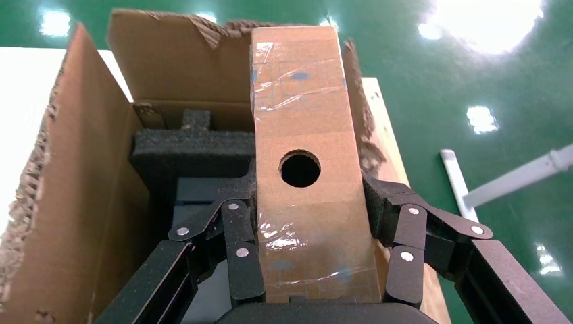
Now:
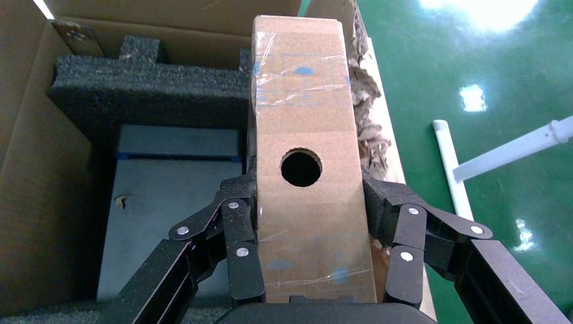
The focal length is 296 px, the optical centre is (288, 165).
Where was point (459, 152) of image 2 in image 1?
[468, 180]
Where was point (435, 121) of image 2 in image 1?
[442, 151]
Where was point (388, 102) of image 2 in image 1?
[397, 137]
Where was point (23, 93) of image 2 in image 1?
[117, 161]
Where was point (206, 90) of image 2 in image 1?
[248, 150]
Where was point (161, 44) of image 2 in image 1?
[212, 115]
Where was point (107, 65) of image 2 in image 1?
[173, 135]
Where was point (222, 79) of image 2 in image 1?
hidden
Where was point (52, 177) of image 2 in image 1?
[129, 223]
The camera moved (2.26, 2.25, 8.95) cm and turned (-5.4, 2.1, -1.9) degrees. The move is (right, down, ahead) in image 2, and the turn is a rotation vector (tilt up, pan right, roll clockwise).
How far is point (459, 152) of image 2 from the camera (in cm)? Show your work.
Same point in image 1: (468, 180)
Lens distortion: small
Without the rotation = (468, 180) rotated by (5.4, -2.1, 1.9) degrees = (453, 158)
Parallax in x = 453 - 459 = -6 px, too small to triangulate
Depth ≈ 136.1 cm
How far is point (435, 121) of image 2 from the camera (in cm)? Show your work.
Same point in image 1: (442, 151)
Lens distortion: small
Without the rotation = (442, 151) rotated by (5.4, -2.1, 1.9) degrees = (430, 128)
Parallax in y = 128 - 121 = 7 px, too small to triangulate
Depth ≈ 135.7 cm
